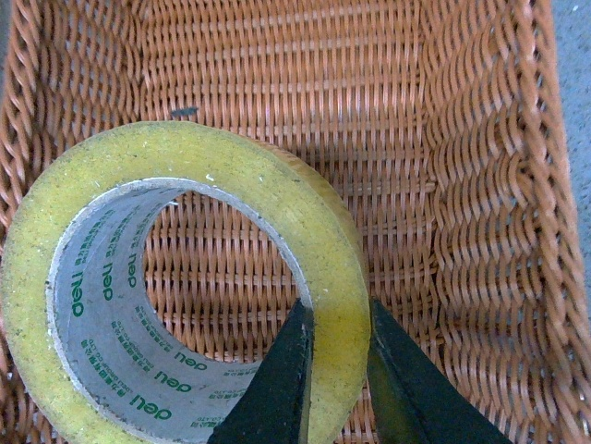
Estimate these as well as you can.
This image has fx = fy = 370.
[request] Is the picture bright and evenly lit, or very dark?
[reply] It is fairly evenly lit, with the scene easy to see.
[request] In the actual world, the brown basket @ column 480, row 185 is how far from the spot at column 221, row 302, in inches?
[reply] About 5.5 in
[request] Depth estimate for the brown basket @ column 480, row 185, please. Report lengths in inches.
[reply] About 6.5 in
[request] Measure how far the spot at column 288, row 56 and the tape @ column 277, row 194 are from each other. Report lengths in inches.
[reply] About 6.2 in
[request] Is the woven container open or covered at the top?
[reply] Open at the top
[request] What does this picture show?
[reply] A roll of yellowish tape sits in a brown woven basket, with dark gripper fingers reaching in at the bottom of the view.
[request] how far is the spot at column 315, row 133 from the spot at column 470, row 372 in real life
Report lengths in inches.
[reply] About 5.6 in
